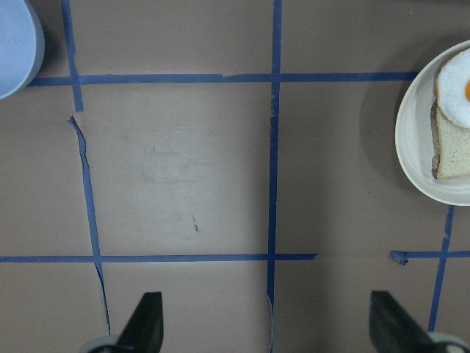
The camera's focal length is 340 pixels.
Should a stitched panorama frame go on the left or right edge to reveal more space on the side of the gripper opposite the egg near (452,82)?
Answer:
Left.
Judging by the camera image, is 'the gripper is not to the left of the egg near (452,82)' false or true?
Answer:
False.
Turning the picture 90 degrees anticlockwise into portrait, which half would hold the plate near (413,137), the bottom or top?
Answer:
Top.
